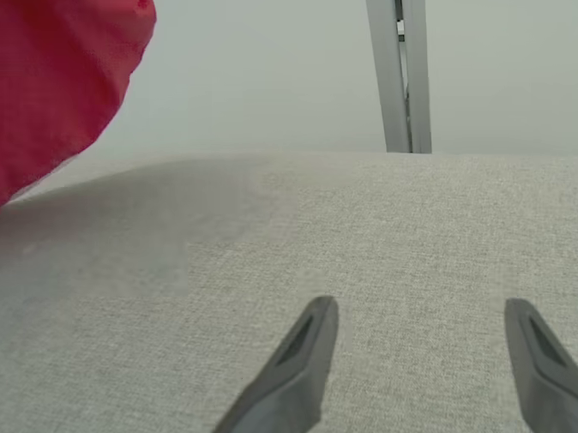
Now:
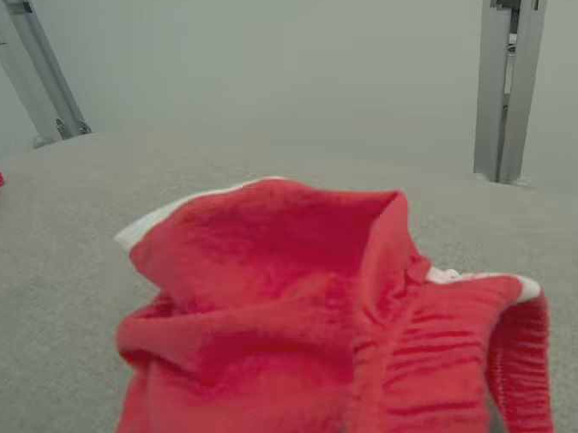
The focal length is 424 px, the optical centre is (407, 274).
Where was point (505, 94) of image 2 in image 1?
[404, 87]
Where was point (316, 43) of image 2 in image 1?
[212, 51]
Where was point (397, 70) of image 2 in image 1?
[297, 69]
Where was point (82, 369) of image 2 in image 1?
out of view
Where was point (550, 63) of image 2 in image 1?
[438, 43]
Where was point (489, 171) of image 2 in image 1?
[403, 156]
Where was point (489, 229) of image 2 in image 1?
[384, 190]
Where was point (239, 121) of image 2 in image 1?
[147, 141]
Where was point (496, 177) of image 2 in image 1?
[411, 160]
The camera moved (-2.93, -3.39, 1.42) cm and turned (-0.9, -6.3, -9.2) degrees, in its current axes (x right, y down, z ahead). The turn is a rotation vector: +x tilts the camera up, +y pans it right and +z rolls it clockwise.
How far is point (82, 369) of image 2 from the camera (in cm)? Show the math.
In image 1: out of view, so can't triangulate
Estimated depth ≈ 21.0 cm
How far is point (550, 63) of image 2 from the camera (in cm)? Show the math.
In image 1: (438, 43)
Lens distortion: small
Corrected for the turn = (438, 43) rotated by (0.9, 6.3, 9.2) degrees = (524, 42)
Disparity in x = 524 - 550 = -26 px
Pixels from centre = 524 - 407 = 117 px
Depth = (focal length × move right - pixels from centre × move ahead) / disparity = (424 × (-2.93) - 117 × 1.42) / (-26) = (-1242.32 - 166.14) / (-26) = -1408.46 / (-26) = 54.2 cm
